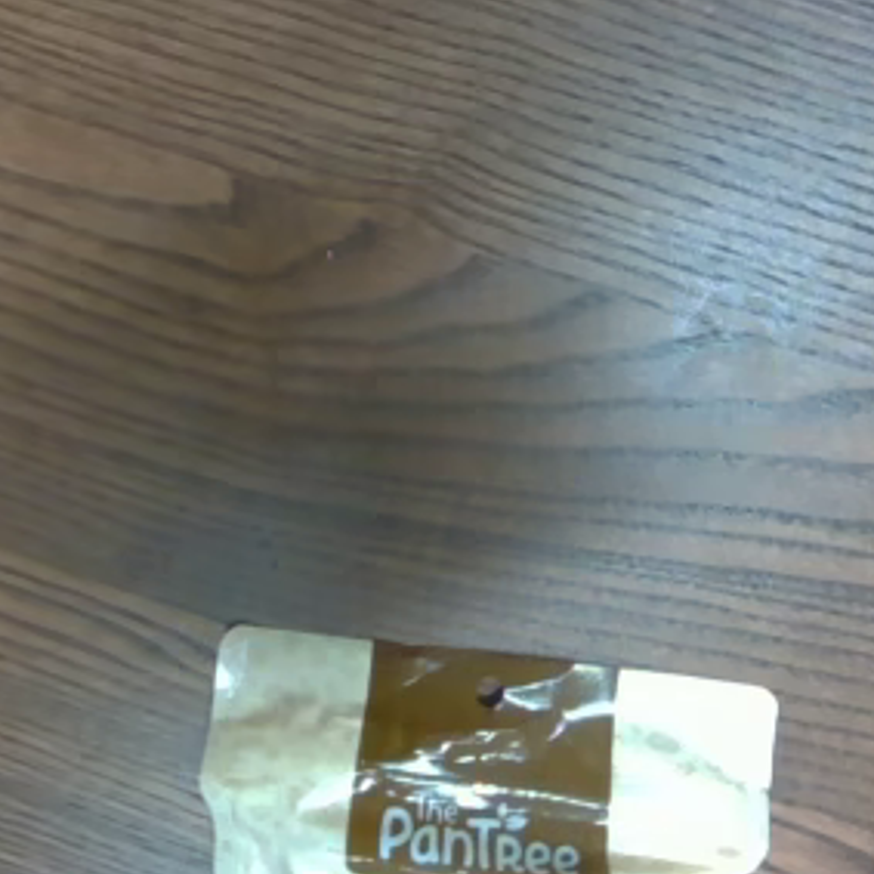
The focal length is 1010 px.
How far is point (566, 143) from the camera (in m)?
0.258
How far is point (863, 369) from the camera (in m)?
0.261
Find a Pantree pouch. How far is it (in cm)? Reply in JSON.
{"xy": [489, 810], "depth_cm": 27.1}
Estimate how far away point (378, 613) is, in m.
0.285
